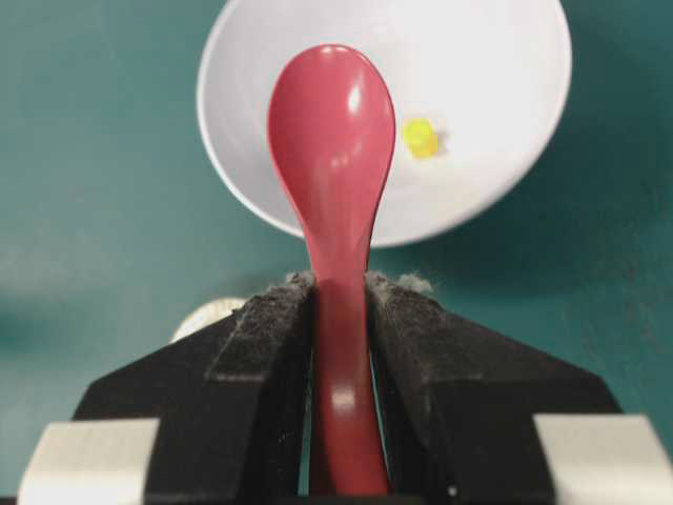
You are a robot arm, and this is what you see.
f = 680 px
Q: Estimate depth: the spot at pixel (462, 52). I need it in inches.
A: 12.4 in
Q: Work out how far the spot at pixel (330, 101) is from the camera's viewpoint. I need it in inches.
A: 6.7 in
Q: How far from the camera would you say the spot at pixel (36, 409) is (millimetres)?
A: 334 mm
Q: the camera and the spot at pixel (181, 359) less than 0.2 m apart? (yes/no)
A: Yes
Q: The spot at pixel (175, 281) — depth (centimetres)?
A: 33.6 cm
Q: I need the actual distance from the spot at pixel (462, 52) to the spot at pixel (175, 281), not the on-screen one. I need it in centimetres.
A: 17.5 cm
